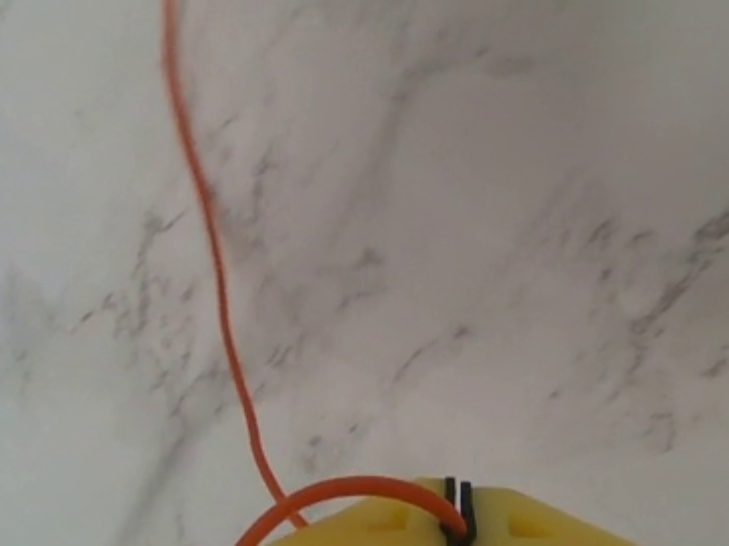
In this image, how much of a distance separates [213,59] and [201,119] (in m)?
0.013

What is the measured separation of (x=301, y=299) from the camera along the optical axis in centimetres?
16.3

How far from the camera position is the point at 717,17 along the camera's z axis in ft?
0.378

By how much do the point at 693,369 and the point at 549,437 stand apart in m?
0.029

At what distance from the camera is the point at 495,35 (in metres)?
0.134

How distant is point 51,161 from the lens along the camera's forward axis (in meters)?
0.195

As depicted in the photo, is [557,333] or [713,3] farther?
[557,333]

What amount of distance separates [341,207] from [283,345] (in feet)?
0.107

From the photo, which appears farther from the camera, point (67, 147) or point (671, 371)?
point (67, 147)

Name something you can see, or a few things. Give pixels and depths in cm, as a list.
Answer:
- marble worktop (713, 37): 11.6 cm

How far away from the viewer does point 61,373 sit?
0.203 meters

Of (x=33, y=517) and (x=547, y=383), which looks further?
(x=33, y=517)

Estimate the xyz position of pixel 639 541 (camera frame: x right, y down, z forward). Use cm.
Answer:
(4.7, 4.6, 13.4)

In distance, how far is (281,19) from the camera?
0.157 m

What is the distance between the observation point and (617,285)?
0.130m

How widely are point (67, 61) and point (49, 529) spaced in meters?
0.117

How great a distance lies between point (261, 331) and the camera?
0.557ft

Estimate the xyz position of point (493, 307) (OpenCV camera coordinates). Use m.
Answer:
(0.023, 0.006, 0.142)
